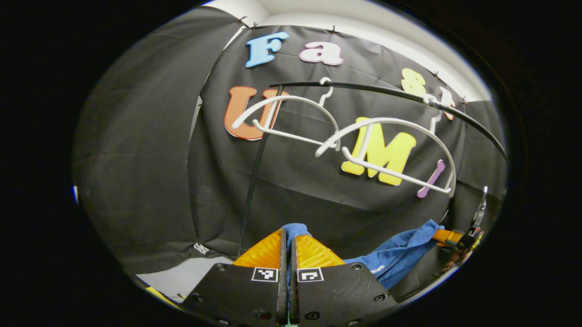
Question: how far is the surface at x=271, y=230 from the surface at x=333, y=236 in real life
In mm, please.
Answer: 316

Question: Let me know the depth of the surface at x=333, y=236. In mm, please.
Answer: 632

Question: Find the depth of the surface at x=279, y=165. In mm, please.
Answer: 620

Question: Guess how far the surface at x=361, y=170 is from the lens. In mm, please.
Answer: 559

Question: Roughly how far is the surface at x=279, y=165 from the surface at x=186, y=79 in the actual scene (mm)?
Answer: 677

